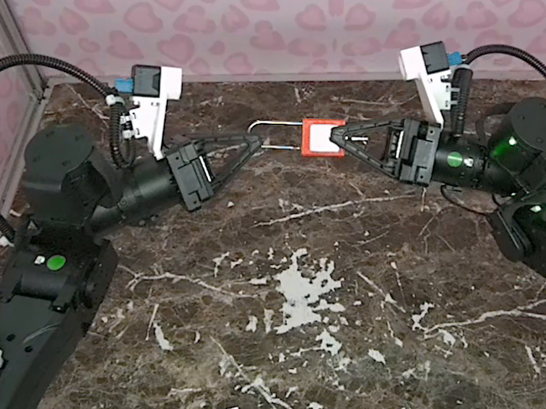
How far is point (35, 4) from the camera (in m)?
1.134
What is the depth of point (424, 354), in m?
0.886
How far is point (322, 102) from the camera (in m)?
1.193
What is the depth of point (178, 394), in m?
0.855
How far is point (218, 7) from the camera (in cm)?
113.6
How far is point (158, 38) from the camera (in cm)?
119.7
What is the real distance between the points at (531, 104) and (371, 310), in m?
0.463
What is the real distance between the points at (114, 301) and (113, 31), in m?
0.508
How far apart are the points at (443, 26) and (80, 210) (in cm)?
82.8
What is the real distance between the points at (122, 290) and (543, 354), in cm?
62.1
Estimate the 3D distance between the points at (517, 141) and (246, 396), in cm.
52.4
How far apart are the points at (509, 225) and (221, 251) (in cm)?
51.2
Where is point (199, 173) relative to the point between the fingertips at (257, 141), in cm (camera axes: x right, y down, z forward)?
-5.4, 3.1, -4.3
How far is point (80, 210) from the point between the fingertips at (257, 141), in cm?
19.3
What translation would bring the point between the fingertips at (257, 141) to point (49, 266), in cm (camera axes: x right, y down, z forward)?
-16.9, 10.6, -12.0
